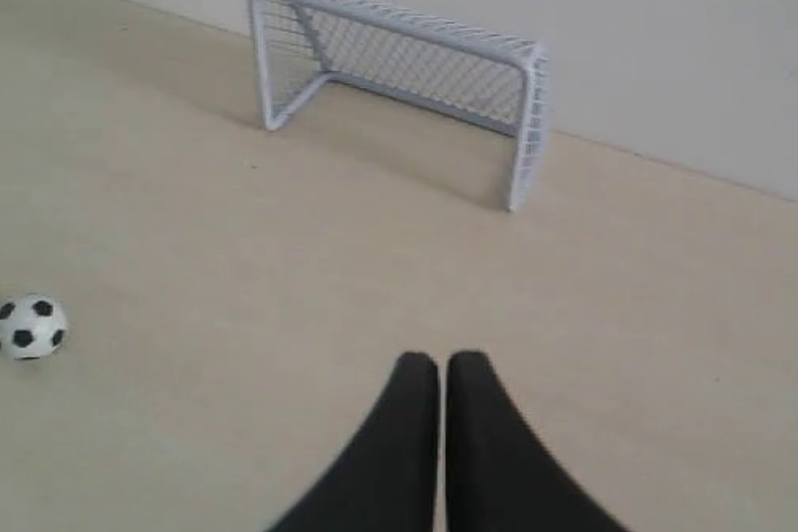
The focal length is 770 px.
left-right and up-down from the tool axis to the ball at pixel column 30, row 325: left by 21.5 centimetres, down by 13.2 centimetres
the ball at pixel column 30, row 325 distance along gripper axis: 25.9 centimetres
